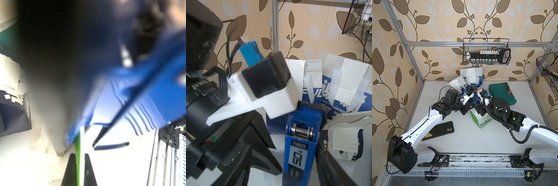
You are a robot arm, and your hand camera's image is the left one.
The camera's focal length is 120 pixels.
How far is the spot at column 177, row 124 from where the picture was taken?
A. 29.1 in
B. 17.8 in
B.
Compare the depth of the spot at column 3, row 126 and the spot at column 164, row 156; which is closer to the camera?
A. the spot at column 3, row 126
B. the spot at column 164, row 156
A.
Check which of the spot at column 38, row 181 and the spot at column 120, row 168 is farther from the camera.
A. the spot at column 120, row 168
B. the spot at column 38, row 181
A.
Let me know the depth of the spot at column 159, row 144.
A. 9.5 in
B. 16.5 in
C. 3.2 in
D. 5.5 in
B.
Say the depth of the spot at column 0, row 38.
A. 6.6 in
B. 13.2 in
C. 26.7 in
B.
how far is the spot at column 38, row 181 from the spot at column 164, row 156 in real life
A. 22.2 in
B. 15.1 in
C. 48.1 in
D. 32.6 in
B.
